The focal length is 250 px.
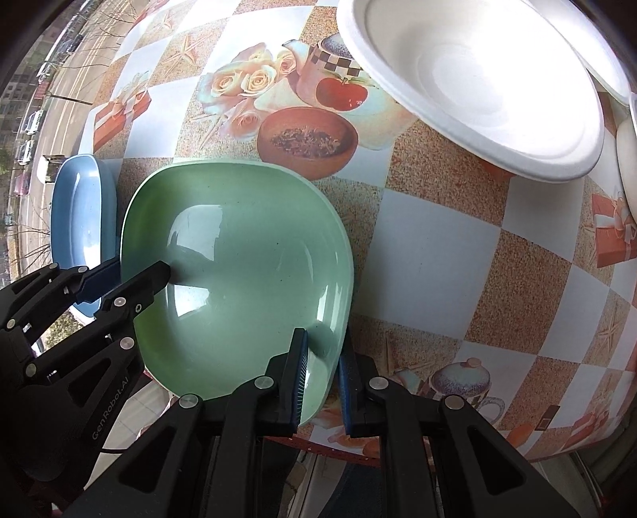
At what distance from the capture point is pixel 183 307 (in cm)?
13.9

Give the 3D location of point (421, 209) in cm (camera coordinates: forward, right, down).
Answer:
(9.9, 4.4, -2.8)

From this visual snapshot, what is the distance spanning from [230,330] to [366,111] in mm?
136

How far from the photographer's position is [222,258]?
0.128 metres

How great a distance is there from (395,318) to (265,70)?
14.6 centimetres

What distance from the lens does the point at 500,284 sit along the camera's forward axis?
98 mm

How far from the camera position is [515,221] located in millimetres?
90

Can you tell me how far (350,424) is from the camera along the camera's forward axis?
0.211ft

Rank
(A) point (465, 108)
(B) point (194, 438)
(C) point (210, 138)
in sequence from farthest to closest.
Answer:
(C) point (210, 138)
(A) point (465, 108)
(B) point (194, 438)

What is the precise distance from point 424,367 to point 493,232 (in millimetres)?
75

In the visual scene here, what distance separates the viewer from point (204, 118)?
0.355ft

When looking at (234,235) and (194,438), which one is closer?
(194,438)

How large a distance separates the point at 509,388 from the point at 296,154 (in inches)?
7.00

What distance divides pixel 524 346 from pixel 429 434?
88 mm

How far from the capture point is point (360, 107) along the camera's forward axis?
0.309 feet

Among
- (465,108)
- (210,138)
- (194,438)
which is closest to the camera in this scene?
(194,438)

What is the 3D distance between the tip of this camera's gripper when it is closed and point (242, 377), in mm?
56

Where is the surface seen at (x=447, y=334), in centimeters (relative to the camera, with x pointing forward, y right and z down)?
(10.7, 6.2, 3.0)

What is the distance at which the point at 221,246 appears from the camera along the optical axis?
4.99 inches

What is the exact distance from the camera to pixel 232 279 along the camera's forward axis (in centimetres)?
13.0

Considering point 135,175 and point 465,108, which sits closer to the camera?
point 465,108

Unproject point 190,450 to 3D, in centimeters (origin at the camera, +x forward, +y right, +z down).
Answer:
(4.9, -3.6, 4.9)

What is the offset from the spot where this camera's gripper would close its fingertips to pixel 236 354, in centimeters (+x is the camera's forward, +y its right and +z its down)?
(0.7, -5.1, 1.2)

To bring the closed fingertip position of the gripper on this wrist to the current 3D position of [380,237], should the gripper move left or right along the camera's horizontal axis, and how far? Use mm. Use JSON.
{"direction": "right", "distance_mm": 25}

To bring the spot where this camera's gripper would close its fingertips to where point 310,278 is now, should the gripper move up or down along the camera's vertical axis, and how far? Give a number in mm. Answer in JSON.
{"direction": "up", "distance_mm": 34}

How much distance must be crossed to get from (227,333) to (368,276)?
0.290 ft
